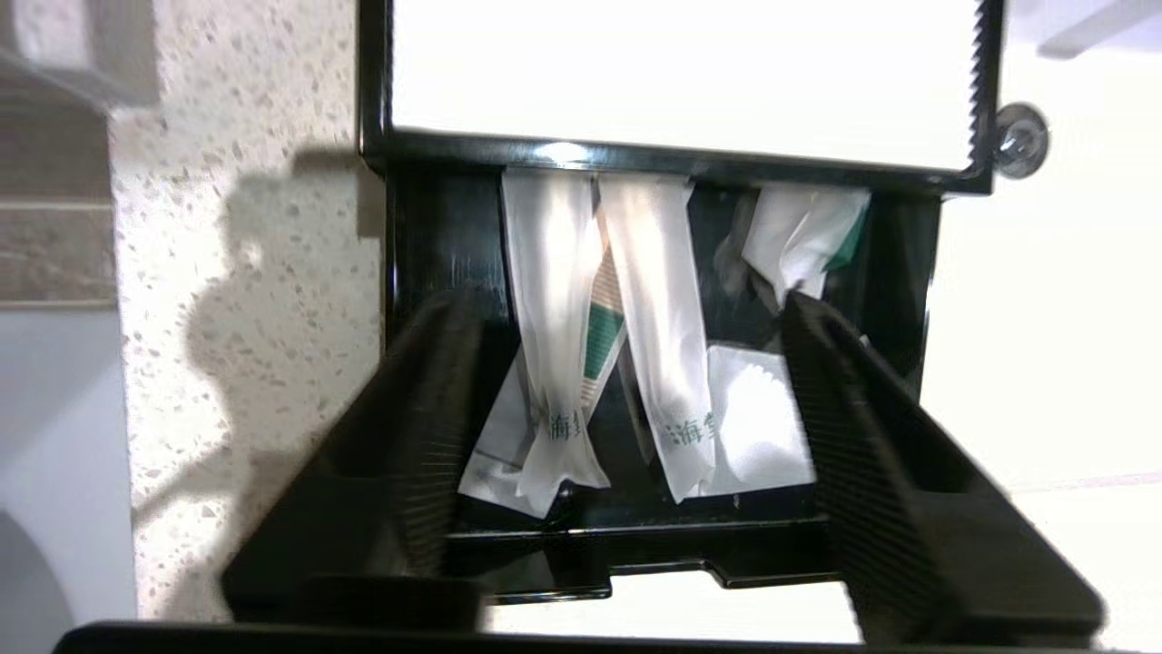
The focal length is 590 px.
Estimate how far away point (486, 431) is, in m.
0.24
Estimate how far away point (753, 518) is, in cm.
26.6
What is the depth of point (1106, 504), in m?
0.31
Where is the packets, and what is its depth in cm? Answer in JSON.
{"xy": [654, 363], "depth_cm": 22.4}
